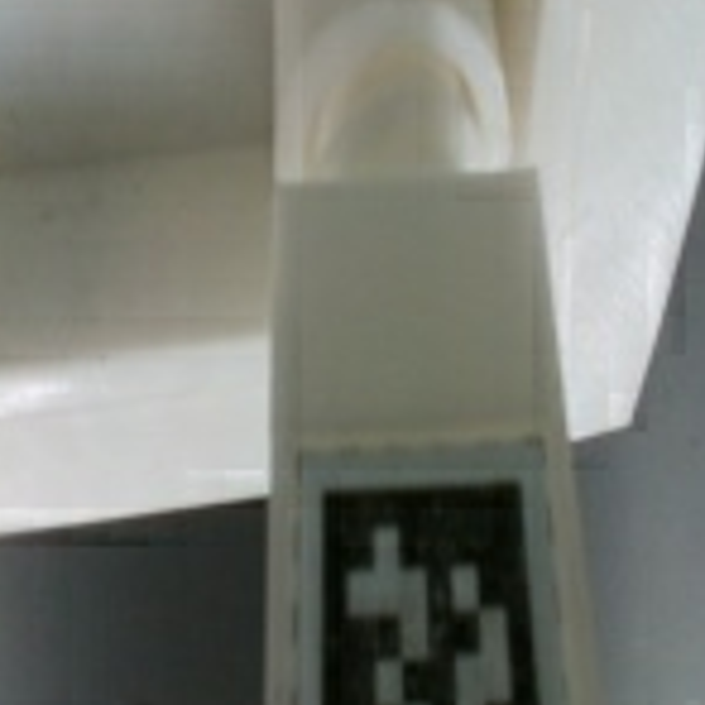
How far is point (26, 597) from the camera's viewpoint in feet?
0.70

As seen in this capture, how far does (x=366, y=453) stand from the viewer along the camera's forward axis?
72mm

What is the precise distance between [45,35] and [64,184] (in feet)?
0.06

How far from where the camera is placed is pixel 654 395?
0.19 meters

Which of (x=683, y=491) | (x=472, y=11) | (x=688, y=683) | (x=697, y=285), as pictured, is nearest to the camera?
(x=472, y=11)

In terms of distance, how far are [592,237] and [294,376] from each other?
6.3 centimetres

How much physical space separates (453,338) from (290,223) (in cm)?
2.1

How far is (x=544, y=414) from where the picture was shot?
0.07 metres

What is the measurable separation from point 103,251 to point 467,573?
0.284 feet

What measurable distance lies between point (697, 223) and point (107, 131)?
0.396ft

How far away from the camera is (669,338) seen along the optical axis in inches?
7.07

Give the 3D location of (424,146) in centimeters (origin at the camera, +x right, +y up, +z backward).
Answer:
(0.9, 1.5, -9.7)

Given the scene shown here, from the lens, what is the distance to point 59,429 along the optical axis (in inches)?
5.20

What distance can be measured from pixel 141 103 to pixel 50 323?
0.03 metres

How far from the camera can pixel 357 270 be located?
87 mm

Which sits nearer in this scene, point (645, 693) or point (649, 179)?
point (649, 179)

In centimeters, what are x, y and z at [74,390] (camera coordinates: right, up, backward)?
(-4.6, -0.4, -12.8)

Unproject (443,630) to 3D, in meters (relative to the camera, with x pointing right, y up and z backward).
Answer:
(0.008, -0.014, -0.067)

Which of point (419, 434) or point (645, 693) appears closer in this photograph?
point (419, 434)

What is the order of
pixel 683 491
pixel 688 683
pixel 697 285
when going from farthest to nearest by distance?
pixel 688 683, pixel 683 491, pixel 697 285

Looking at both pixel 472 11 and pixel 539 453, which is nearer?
pixel 539 453

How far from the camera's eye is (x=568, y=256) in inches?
4.73

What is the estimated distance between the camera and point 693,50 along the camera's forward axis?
10.3 cm
